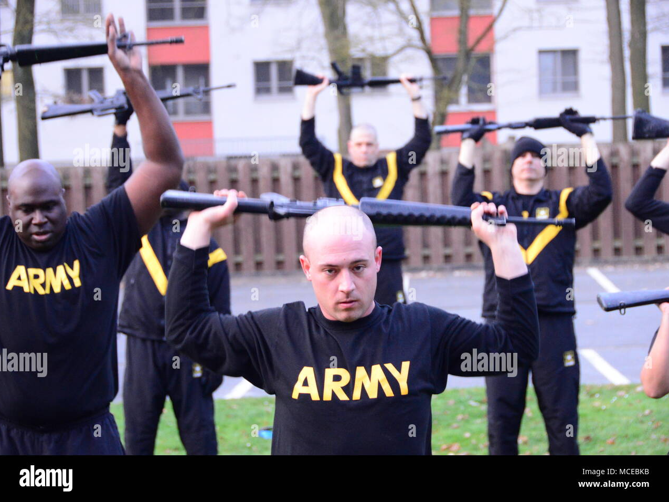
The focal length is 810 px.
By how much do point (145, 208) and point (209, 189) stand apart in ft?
41.6

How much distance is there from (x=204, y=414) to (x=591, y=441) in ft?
10.3

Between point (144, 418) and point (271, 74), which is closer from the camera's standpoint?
point (144, 418)

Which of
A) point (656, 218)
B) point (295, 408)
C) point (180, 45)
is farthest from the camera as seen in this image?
point (180, 45)

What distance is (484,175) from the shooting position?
1638 cm

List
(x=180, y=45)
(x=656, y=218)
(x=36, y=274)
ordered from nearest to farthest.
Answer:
(x=36, y=274), (x=656, y=218), (x=180, y=45)

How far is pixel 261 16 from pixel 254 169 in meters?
14.6

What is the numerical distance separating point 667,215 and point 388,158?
282cm

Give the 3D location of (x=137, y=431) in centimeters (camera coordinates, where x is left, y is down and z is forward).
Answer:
(133, 122, 546)

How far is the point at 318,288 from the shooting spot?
9.52ft

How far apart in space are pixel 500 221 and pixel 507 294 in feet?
0.87

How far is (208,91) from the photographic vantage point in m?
7.22

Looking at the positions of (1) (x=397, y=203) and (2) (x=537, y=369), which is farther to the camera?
(2) (x=537, y=369)

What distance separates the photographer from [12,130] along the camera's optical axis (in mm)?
29512

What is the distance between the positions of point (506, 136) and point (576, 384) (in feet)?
80.0

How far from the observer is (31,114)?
1303 cm

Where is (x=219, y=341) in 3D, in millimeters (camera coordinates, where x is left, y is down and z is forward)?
(433, 338, 3037)

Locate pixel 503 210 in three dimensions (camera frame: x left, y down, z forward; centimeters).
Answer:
(-63, -15, 300)

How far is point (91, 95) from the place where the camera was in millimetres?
6386

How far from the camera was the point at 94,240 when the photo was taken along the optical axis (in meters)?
3.84

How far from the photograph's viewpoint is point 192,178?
16.3m

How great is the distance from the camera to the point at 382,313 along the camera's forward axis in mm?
3065

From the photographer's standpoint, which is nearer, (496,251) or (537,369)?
(496,251)
